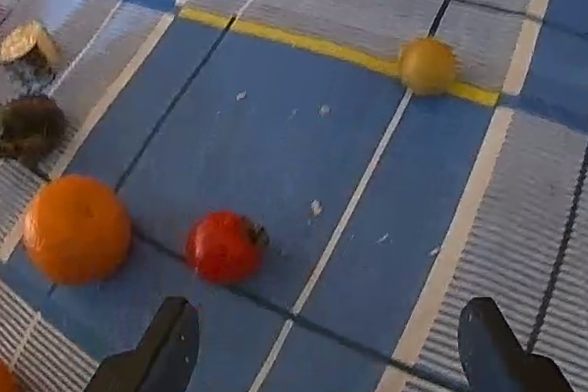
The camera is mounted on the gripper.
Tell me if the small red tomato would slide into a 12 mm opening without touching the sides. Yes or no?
No
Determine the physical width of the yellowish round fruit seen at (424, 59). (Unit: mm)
23
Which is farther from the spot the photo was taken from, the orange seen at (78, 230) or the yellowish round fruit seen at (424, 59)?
yellowish round fruit
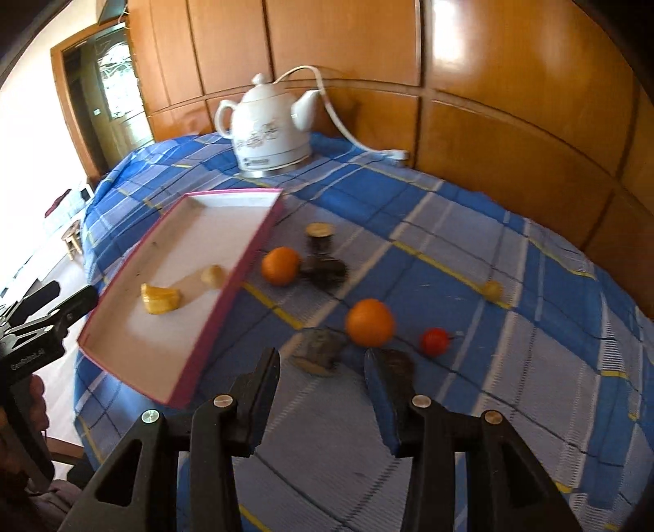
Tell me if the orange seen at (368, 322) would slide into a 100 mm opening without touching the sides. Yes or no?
Yes
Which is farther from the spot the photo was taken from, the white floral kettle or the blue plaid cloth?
white floral kettle
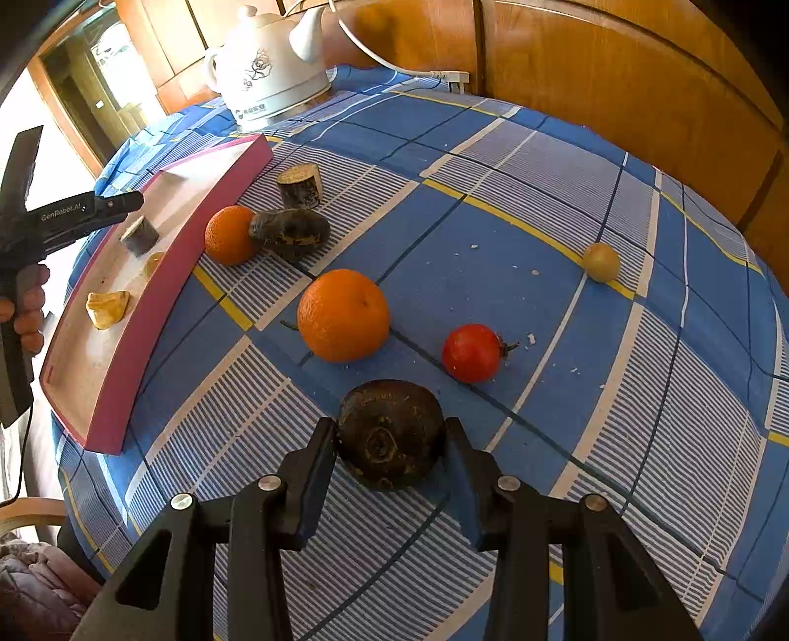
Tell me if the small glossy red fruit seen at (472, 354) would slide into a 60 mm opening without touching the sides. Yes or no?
Yes
